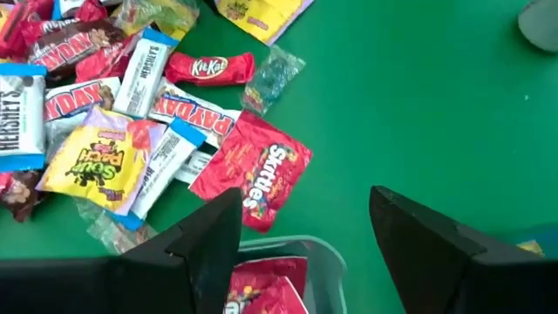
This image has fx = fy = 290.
The gap between the jaw tips and the basket at x=288, y=253 is about eleven centimetres.
